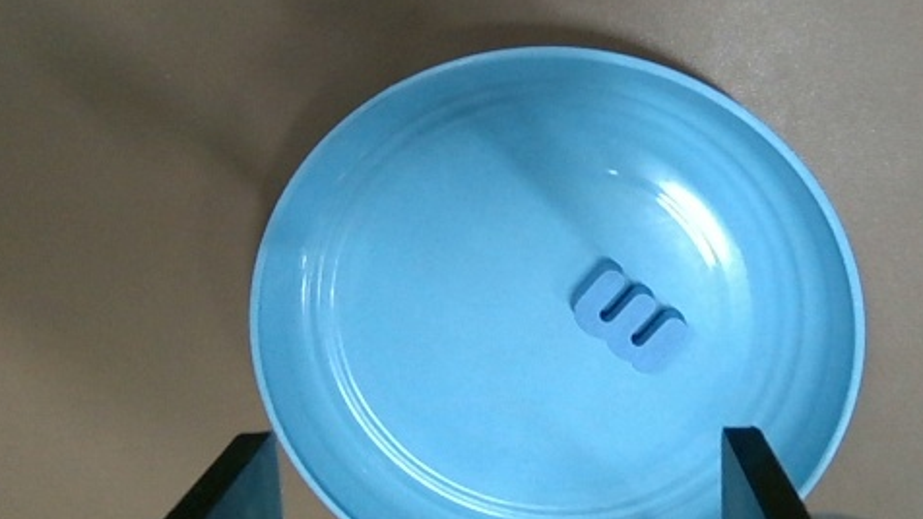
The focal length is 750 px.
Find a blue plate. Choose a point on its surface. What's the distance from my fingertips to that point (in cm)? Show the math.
Where the fingertips would meet: pixel (501, 438), depth ≈ 16.4 cm
Blue plate: pixel (549, 264), depth ≈ 25.2 cm
Forward = object depth - fingertip depth = 25.2 - 16.4 = 8.8 cm
Right of the fingertips ≈ 1.0 cm
Down from the fingertips ≈ -2.7 cm
Total distance = √(forward² + right² + down²) = √(8.8² + 1.0² + (-2.7)²) = 9.3 cm
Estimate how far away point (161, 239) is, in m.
0.264
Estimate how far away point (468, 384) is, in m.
0.264
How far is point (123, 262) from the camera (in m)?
0.267
